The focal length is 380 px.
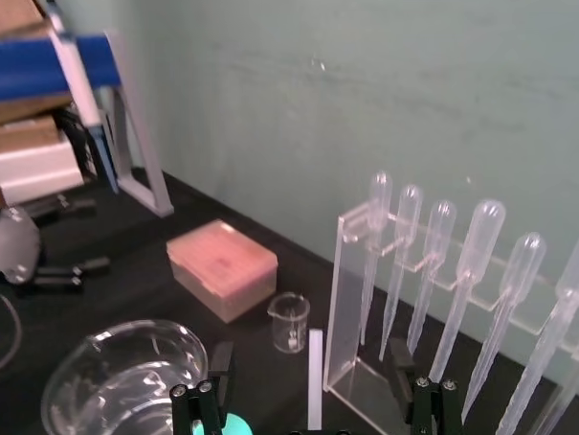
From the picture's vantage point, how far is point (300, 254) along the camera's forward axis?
0.541 m

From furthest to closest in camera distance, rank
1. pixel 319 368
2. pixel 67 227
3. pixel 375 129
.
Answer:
pixel 375 129 → pixel 67 227 → pixel 319 368

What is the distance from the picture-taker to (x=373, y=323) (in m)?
0.425

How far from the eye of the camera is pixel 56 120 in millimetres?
1585

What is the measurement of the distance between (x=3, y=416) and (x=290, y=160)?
0.696 meters

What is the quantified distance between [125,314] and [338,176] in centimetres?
51.5

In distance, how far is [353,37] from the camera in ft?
2.175

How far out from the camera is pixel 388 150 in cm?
69.9

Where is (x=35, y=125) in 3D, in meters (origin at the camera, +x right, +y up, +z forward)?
(-0.992, 0.361, 1.461)

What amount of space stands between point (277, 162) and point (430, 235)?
0.736m

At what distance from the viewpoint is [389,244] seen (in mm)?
250

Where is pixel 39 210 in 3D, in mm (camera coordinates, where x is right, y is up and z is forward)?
(-243, 7, 362)

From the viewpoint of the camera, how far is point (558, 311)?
7.54 inches

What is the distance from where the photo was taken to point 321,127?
2.605 ft

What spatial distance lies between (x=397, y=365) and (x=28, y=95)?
1.755 ft

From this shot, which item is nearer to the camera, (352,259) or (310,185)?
(352,259)

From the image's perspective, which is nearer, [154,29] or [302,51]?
[302,51]

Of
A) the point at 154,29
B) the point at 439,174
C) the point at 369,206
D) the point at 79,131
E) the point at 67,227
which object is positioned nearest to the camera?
the point at 369,206

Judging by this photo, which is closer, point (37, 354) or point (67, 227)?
point (37, 354)

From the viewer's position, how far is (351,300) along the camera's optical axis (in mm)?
306

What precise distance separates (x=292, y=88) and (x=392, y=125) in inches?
9.88

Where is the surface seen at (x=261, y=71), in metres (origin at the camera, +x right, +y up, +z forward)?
(-0.063, 0.330, 0.855)

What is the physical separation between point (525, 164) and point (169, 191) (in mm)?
588
